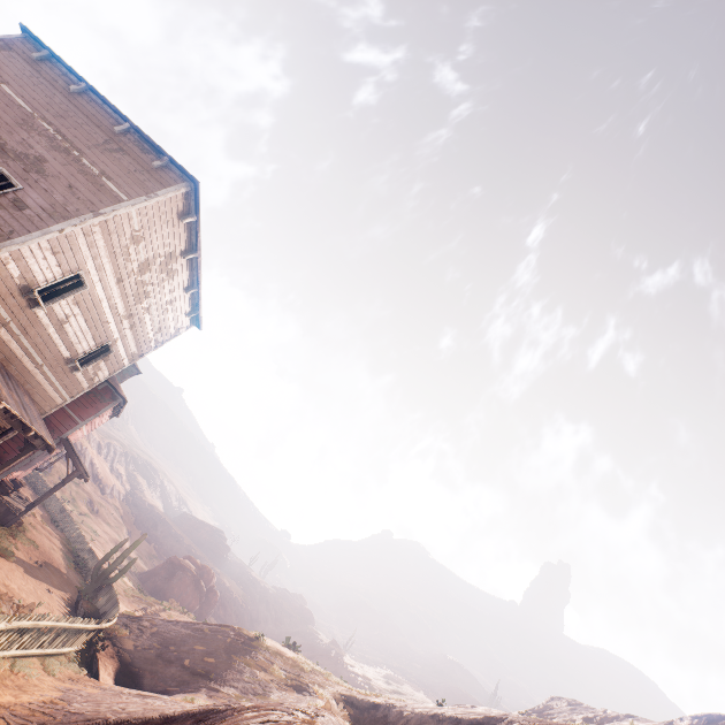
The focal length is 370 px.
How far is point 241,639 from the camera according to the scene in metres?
18.3

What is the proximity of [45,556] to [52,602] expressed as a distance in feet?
17.7

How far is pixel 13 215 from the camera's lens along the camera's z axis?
9.28 metres

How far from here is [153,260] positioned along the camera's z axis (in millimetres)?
12969

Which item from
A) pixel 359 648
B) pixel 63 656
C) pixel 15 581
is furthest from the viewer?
pixel 359 648

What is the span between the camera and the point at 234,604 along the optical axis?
62.2 m

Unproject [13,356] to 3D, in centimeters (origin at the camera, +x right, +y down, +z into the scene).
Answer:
(-1059, -20, 1124)

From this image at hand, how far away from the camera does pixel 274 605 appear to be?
6893 centimetres

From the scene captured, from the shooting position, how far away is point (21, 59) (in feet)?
39.1

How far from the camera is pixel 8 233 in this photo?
29.6 ft

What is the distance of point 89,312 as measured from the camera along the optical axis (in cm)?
1235

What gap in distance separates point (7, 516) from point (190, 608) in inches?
1225

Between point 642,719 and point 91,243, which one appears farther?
point 642,719

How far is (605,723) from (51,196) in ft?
172

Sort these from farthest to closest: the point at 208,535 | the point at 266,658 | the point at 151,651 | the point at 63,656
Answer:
the point at 208,535
the point at 266,658
the point at 151,651
the point at 63,656

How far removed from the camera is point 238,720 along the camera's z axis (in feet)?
16.1

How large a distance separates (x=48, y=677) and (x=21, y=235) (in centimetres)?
1124

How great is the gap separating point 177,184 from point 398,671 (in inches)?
3702

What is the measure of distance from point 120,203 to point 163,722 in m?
12.2

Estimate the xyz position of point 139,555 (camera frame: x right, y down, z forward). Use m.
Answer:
(-31.10, 26.90, 51.87)

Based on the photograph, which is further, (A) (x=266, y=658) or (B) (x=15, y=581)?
(A) (x=266, y=658)

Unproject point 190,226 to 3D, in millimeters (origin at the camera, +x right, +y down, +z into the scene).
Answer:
(-6127, -4871, 13131)

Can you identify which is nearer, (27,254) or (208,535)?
(27,254)
